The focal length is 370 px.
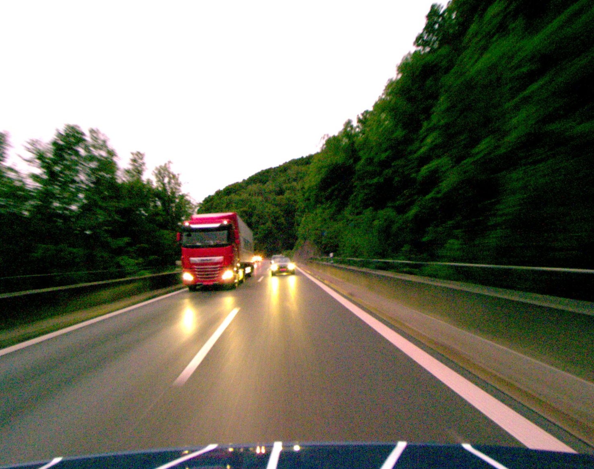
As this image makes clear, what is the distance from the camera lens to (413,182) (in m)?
38.0

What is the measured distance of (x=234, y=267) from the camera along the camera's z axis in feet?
57.1

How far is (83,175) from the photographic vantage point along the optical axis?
41.6m

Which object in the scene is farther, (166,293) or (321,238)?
(321,238)

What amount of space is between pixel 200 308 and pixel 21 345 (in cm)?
554

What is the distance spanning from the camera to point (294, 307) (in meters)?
11.2

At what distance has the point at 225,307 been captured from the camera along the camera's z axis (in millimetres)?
11887

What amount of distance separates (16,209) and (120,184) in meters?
16.3

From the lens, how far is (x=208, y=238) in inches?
756

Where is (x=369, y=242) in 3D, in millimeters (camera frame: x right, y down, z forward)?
(6298, 808, 32559)

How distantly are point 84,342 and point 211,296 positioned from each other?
8488 millimetres

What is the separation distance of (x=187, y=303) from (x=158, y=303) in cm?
133

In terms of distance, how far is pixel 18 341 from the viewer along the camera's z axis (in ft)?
22.9

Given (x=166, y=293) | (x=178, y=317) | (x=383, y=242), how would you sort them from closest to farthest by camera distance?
1. (x=178, y=317)
2. (x=166, y=293)
3. (x=383, y=242)

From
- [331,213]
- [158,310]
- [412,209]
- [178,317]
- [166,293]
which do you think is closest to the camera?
[178,317]

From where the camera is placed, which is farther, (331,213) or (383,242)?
(331,213)

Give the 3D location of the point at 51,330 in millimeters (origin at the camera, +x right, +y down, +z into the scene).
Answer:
(-5602, 2197, 7971)

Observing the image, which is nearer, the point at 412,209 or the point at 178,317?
the point at 178,317

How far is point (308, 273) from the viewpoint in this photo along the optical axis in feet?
93.3

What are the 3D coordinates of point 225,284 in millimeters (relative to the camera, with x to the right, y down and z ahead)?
(-3411, 2392, 17075)

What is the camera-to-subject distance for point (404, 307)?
9.05m

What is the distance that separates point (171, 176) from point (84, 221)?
2604 centimetres

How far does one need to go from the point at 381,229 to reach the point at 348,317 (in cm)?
2068
